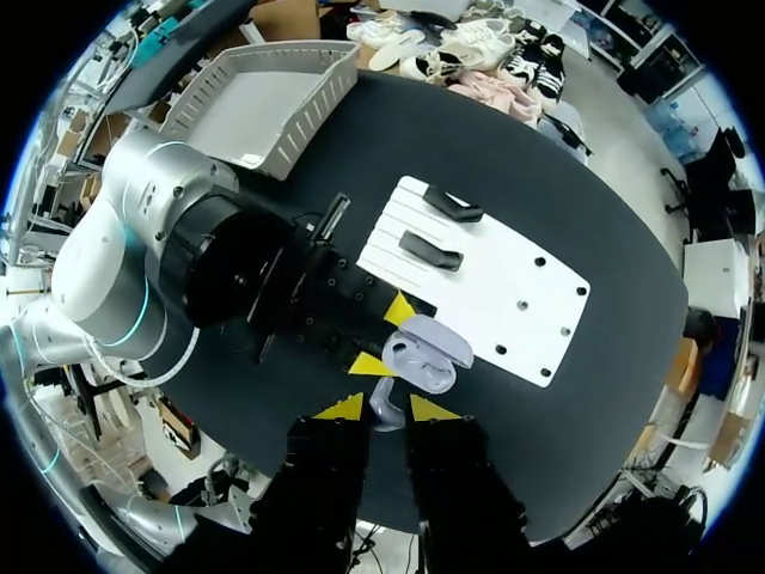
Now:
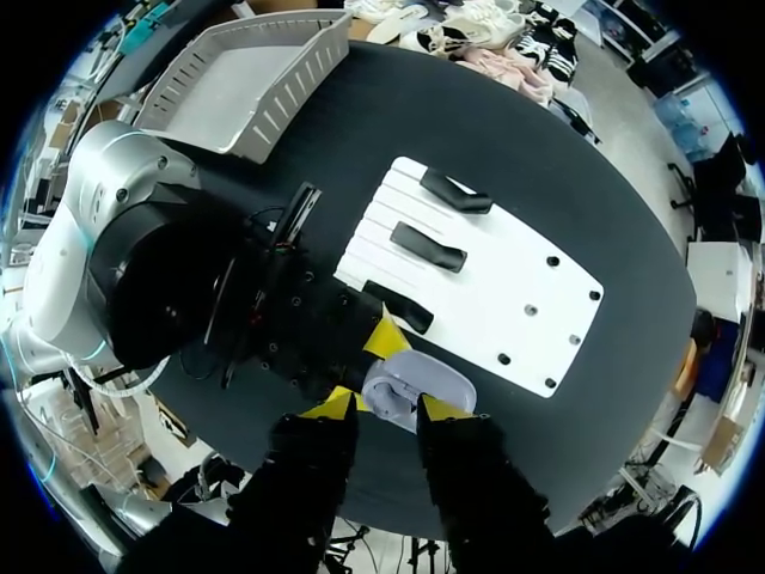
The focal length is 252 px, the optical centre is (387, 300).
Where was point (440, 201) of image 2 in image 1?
[439, 213]
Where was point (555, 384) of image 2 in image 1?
[550, 373]
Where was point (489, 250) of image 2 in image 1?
[483, 253]
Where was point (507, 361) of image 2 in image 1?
[503, 351]
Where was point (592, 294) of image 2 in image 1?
[579, 290]
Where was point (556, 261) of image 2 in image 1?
[543, 261]
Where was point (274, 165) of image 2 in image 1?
[293, 182]
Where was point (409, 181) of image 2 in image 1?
[413, 196]
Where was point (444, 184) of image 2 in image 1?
[443, 199]
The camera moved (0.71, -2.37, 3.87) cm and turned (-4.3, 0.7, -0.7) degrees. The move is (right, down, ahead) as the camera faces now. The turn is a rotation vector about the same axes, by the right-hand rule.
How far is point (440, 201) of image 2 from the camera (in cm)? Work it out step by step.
Same point in image 1: (439, 213)
Lens distortion: small
Without the rotation = (439, 213) rotated by (4.3, -0.7, 0.7) degrees = (438, 192)
Disparity in y = 192 - 201 = -9 px, too small to triangulate
Depth by eye ≈ 23.7 cm
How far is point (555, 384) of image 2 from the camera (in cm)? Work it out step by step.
Same point in image 1: (550, 373)
Lens distortion: too large to triangulate
Depth by eye ≈ 24.3 cm
